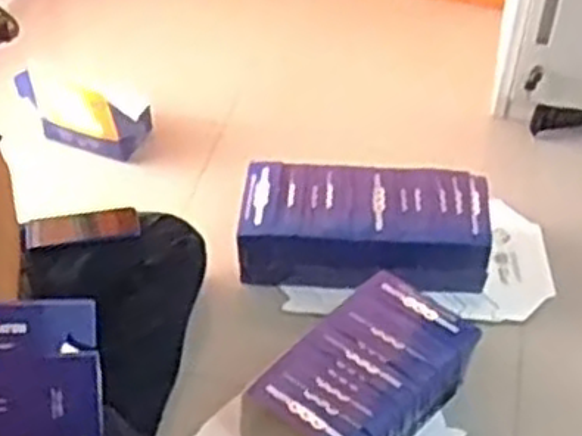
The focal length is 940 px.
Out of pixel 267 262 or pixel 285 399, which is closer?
pixel 285 399

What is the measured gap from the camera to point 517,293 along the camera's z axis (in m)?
1.553

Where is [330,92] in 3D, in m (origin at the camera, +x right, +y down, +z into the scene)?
(0.103, -0.326, 2.460)

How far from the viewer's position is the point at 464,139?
2359 millimetres

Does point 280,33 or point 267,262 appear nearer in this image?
point 267,262

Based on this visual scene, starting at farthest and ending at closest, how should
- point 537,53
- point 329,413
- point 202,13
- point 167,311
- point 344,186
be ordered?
point 202,13 > point 537,53 > point 344,186 > point 167,311 > point 329,413

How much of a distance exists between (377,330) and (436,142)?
45.29 inches

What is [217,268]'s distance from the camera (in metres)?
1.586

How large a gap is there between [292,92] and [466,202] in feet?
3.343

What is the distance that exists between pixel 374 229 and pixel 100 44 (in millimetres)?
1158

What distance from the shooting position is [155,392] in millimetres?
1365

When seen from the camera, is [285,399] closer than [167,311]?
Yes

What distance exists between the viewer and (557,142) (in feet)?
6.468

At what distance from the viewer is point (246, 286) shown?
1546 millimetres

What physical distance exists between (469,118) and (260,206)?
98.1 centimetres

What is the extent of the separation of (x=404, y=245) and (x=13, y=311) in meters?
0.665

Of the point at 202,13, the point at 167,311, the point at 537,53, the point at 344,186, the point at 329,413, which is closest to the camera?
the point at 329,413

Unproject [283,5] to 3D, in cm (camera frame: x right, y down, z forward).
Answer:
(-1.9, -54.2, 242.1)

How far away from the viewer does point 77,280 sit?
1.380 meters

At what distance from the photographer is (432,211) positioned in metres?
1.525

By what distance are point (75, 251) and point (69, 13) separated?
3.628ft

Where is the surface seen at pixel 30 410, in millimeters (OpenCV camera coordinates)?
(-294, 217, 1056)

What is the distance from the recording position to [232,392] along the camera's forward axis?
135.8cm
